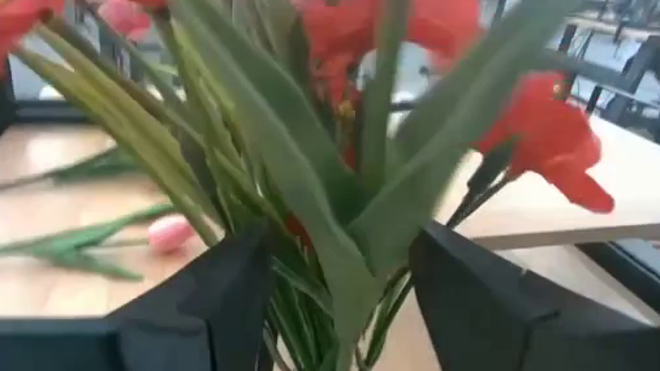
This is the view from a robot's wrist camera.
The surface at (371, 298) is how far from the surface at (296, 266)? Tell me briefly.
Roughly 2.1 centimeters in a straight line.
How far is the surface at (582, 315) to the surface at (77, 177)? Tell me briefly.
Close to 55.5 centimeters.
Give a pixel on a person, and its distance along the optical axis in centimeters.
I can't see the person here.
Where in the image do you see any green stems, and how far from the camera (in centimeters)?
(335, 215), 9.7 centimeters
